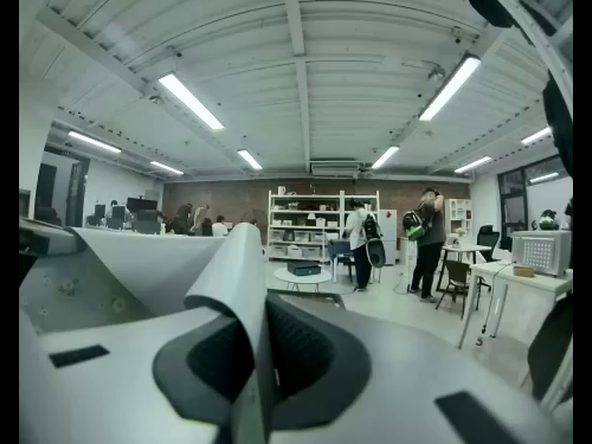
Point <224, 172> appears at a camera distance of 5.2 metres.
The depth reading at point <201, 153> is 4.1 metres.
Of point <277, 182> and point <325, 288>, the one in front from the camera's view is point <325, 288>.
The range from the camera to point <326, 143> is 3.8 metres.
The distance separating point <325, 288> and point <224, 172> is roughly 4.4 metres.
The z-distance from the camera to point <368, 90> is 2.0 metres.
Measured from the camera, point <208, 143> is 3.3 metres away.
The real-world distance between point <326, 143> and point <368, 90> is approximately 1.8 metres.
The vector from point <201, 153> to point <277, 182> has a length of 2.4 metres.
